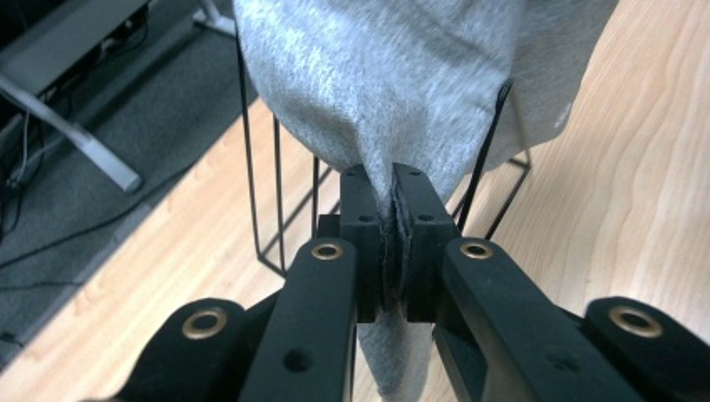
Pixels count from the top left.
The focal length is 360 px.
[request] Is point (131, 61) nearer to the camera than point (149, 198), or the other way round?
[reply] point (149, 198)
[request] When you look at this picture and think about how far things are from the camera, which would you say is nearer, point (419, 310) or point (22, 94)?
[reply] point (419, 310)
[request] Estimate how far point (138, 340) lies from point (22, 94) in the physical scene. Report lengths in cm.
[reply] 133.3
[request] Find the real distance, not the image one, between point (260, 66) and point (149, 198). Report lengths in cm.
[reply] 132.9
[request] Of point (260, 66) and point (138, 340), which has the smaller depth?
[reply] point (260, 66)
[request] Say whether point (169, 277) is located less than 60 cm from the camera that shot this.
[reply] yes
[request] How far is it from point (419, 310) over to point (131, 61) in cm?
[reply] 202.2
